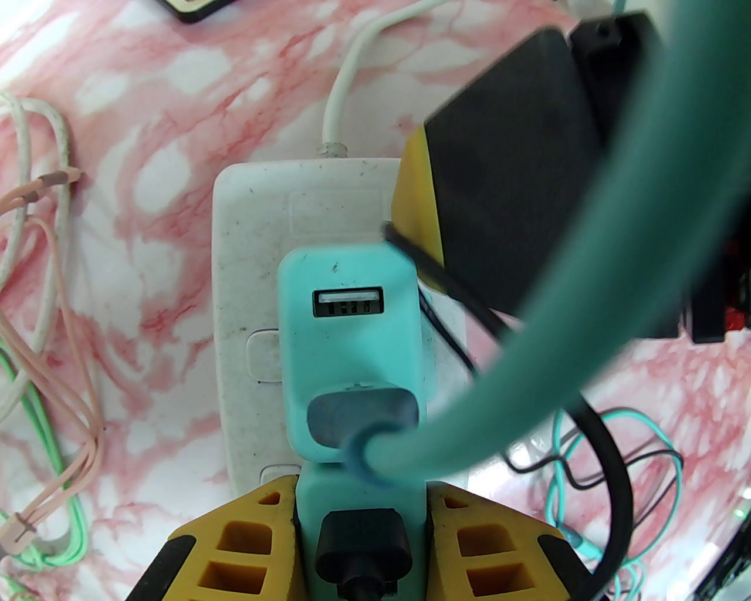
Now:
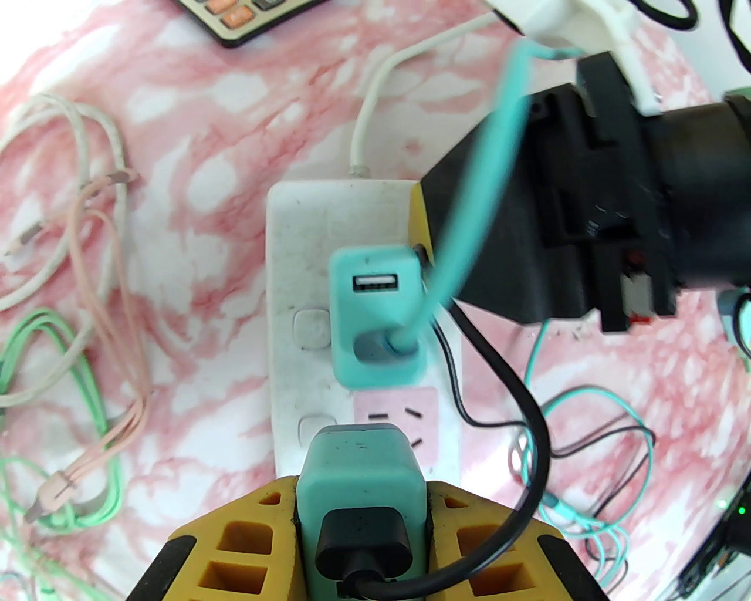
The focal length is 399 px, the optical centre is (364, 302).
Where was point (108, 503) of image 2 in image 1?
[73, 544]
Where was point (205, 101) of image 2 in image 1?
[159, 84]
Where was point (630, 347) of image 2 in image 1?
[661, 360]
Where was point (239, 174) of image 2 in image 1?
[194, 165]
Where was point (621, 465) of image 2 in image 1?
[647, 491]
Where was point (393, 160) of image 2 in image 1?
[382, 141]
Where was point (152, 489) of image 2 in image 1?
[116, 533]
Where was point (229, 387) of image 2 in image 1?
[188, 425]
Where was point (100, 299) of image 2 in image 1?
[44, 320]
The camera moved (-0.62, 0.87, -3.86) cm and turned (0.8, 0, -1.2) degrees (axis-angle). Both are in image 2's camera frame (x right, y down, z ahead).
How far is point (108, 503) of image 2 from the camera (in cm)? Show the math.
Match in image 1: (73, 544)
Lens distortion: too large to triangulate
Depth: about 15.7 cm
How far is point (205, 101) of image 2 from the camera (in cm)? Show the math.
Match in image 1: (159, 84)
Lens distortion: too large to triangulate
Depth: about 18.3 cm
